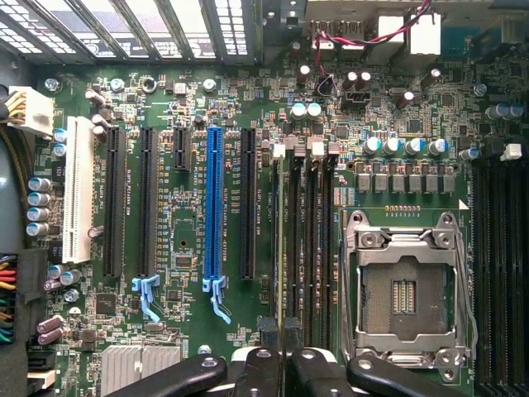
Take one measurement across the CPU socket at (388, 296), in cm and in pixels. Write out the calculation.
Physical size: about 7.4 cm
Edge pixels: (341, 296), (462, 296)
Size in the image = 462 - 341 = 121 px
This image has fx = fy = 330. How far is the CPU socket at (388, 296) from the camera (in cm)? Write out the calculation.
Depth = focal length * physical size / size in the image = 330 * 7.4 / 121 = 20.2 cm
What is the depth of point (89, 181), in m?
0.199
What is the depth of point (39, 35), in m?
0.176
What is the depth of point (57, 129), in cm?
20.3
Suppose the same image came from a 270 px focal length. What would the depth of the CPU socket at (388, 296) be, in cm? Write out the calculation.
Depth = focal length * physical size / size in the image = 270 * 7.4 / 121 = 16.5 cm
